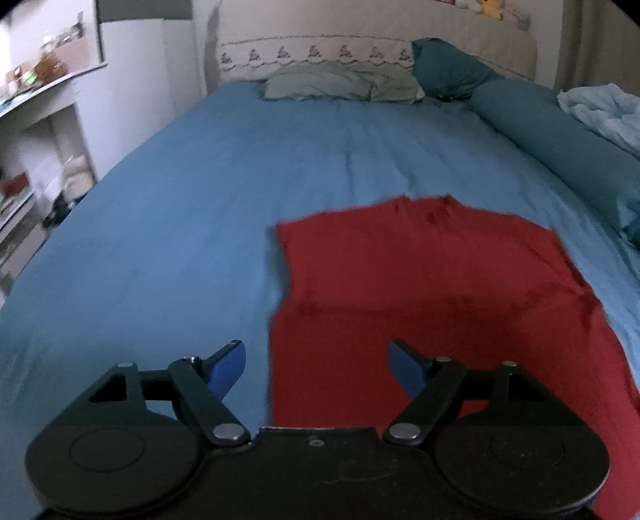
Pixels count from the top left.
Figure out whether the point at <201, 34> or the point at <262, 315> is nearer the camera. The point at <262, 315>.
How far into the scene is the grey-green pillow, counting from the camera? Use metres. 1.001 metres.
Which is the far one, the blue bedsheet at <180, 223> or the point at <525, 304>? The blue bedsheet at <180, 223>.
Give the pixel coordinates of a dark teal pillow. <444, 65>
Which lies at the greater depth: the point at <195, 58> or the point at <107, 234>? The point at <195, 58>.
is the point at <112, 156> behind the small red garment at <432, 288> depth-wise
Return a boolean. True
